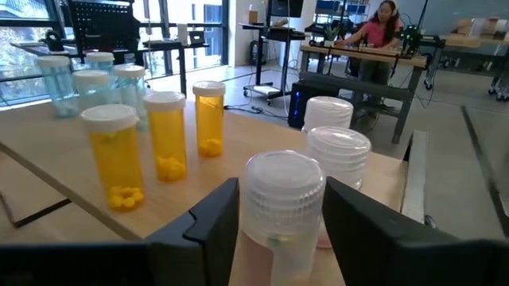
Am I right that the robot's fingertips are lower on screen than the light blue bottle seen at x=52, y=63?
yes
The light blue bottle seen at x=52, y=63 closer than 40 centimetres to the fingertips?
yes
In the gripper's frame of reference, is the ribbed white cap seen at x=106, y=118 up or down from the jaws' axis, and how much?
up by 0.021 metres
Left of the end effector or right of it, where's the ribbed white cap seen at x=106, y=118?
left
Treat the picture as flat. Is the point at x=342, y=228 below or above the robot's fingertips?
below
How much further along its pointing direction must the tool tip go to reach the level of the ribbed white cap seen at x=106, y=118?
0.034 metres
